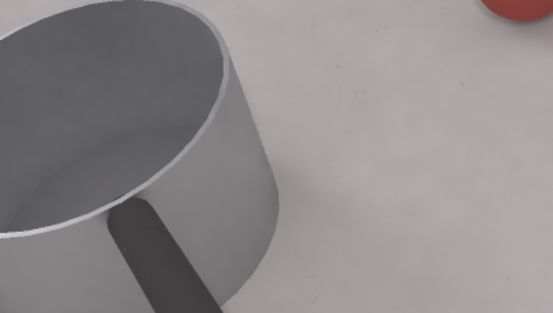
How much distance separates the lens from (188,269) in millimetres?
442

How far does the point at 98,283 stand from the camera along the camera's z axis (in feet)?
1.705

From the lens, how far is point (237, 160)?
54.3 centimetres

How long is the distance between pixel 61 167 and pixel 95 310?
0.157m

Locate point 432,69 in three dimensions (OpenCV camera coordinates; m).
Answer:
(0.089, -0.050, 0.646)

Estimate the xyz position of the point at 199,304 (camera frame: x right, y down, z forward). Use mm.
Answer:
(-29, 55, 416)

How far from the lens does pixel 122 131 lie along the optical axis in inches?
26.49

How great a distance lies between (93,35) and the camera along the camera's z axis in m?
0.628

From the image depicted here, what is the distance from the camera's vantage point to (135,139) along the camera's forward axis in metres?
0.669

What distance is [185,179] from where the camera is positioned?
51.0 centimetres

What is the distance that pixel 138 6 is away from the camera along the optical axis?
60.8cm

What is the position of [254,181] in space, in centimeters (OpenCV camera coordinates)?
(-1.1, 1.2, 56.2)

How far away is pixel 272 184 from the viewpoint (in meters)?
0.595
